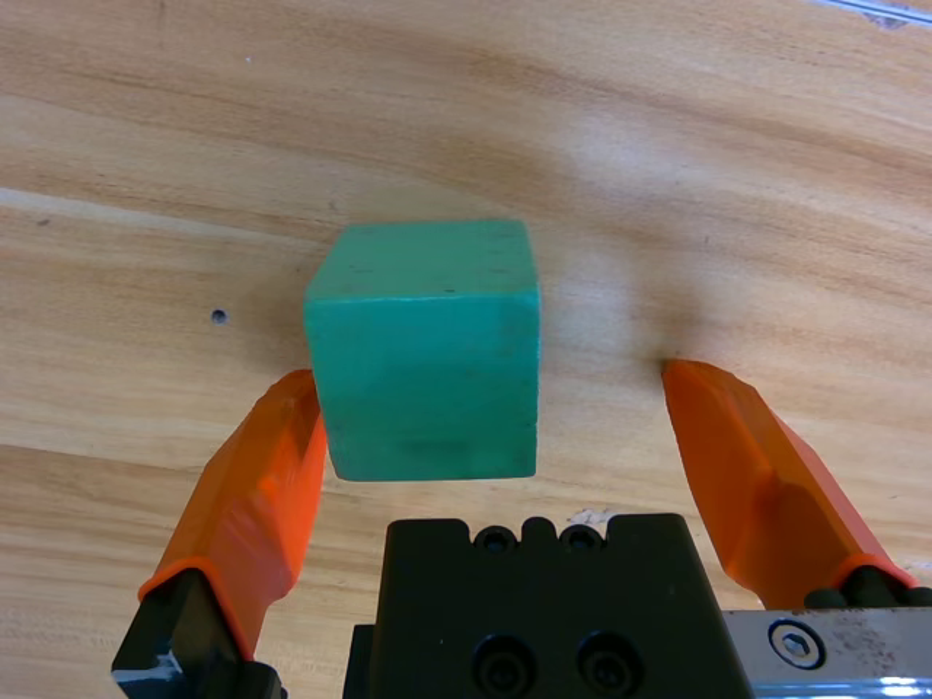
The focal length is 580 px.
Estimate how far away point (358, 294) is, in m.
0.096
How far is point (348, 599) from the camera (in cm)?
19.8
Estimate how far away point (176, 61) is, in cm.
11.3
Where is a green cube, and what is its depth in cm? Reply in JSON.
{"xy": [425, 348], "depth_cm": 9.9}
